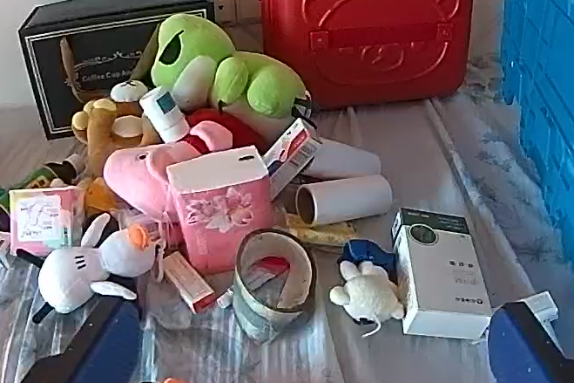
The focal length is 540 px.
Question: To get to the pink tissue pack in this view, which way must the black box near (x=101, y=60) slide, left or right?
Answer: right

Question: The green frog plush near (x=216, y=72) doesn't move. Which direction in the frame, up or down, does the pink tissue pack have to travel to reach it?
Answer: up

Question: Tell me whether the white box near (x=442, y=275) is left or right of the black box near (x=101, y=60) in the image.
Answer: right

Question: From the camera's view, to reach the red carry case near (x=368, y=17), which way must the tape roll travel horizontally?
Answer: right

